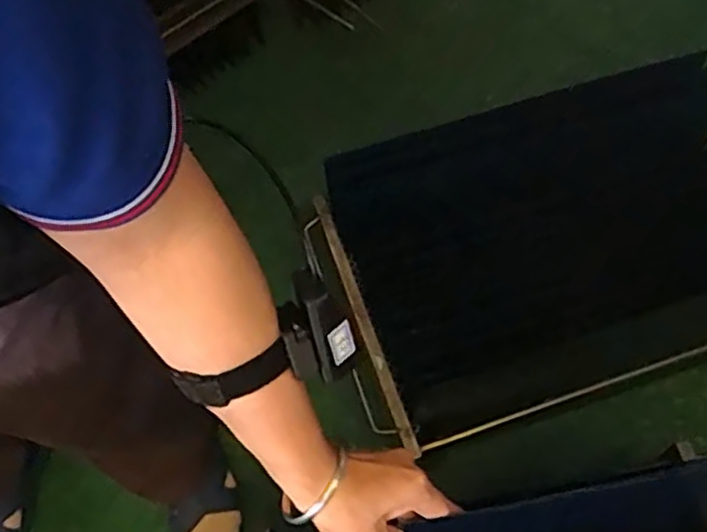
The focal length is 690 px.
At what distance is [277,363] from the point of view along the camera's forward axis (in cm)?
40.7

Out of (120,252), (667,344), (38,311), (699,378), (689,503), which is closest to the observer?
(120,252)

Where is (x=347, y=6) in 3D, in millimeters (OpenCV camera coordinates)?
(-11, -550, 1466)

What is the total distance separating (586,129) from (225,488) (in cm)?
72.9

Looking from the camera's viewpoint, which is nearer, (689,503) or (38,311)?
(38,311)

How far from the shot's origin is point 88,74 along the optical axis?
22.6 centimetres

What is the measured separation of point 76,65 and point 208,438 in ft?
3.023

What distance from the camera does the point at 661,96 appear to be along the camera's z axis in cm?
103.4

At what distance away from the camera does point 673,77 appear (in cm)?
102.3

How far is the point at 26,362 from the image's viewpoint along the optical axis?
0.537m

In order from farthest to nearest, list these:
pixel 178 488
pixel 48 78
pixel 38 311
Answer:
pixel 178 488 > pixel 38 311 > pixel 48 78

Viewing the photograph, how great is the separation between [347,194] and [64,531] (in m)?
0.660

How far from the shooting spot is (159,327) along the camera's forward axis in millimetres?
382

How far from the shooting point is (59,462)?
3.659ft

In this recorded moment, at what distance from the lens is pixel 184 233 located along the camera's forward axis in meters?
0.350

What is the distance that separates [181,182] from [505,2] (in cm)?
154.0

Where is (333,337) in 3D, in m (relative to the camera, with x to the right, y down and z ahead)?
(-0.012, 0.042, 0.411)

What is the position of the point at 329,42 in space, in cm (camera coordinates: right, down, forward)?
(-5.4, -50.8, 157.5)

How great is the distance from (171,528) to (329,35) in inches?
42.01

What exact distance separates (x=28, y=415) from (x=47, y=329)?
0.119 metres

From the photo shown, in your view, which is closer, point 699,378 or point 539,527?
point 539,527

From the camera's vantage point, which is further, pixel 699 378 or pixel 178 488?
pixel 699 378

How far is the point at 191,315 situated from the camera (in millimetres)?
370
